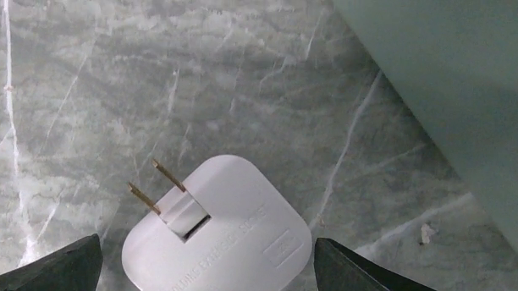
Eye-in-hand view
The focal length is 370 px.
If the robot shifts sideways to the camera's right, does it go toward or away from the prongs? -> Away from.
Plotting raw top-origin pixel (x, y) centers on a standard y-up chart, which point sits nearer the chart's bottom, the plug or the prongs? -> The prongs.
